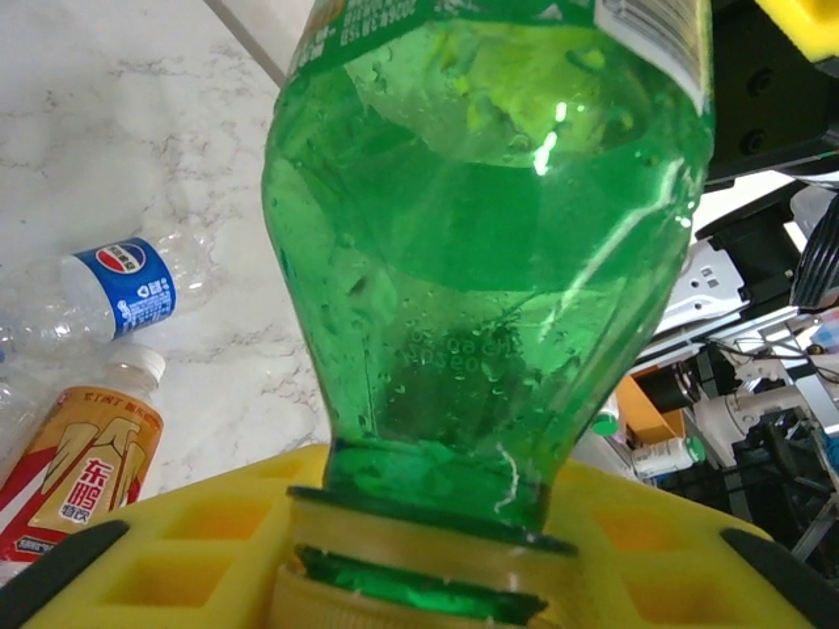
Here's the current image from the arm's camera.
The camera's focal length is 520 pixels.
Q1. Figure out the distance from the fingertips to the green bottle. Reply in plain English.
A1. The gap between the jaw tips and the green bottle is about 2.4 inches.

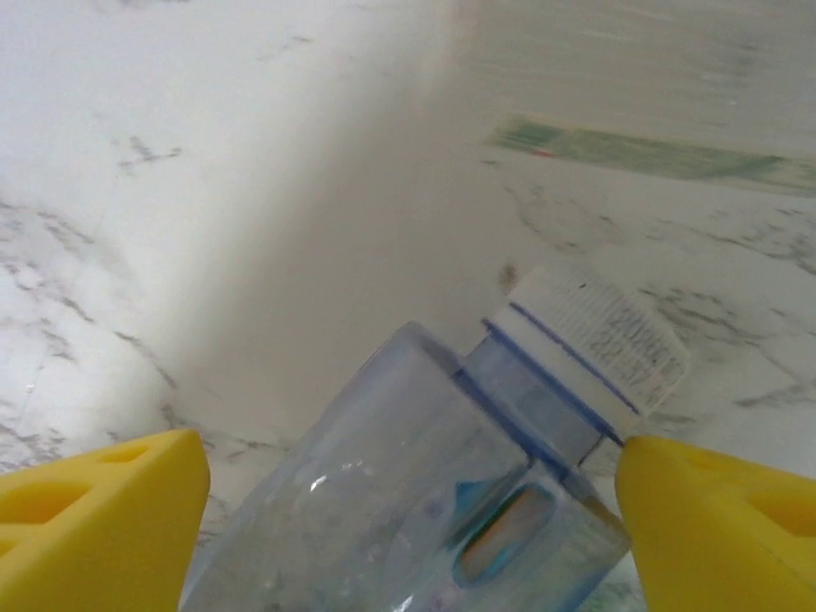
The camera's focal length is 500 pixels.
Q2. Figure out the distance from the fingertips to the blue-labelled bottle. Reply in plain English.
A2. The gap between the jaw tips and the blue-labelled bottle is about 0.5 inches.

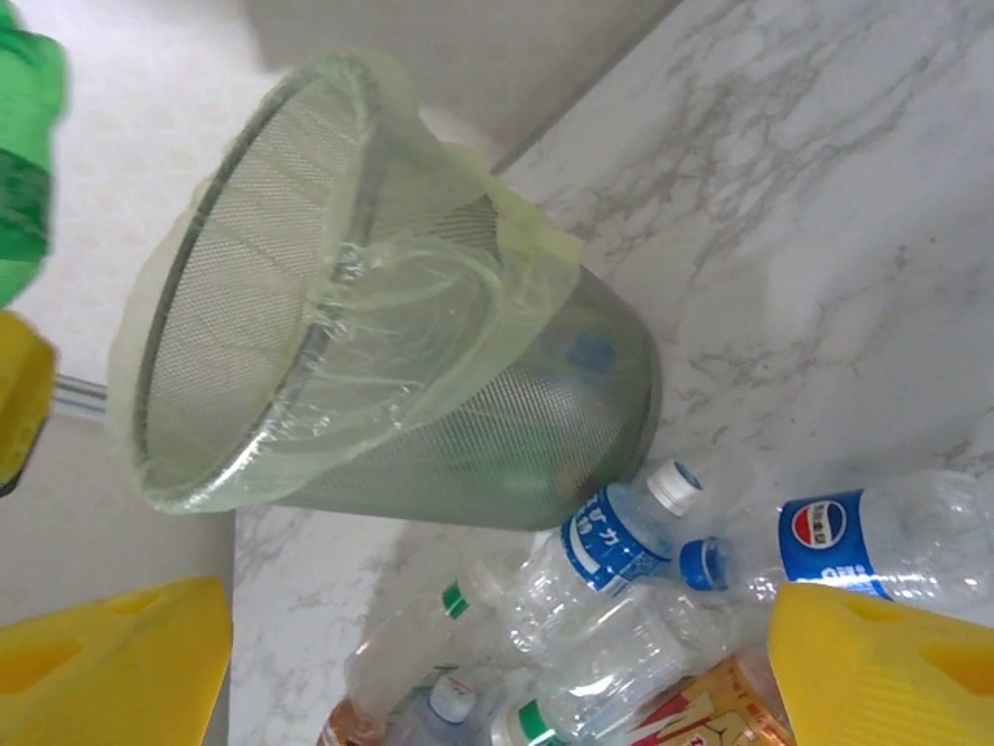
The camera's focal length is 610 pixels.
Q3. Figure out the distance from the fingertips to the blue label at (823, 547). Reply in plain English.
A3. The gap between the jaw tips and the blue label at (823, 547) is about 10.3 inches.

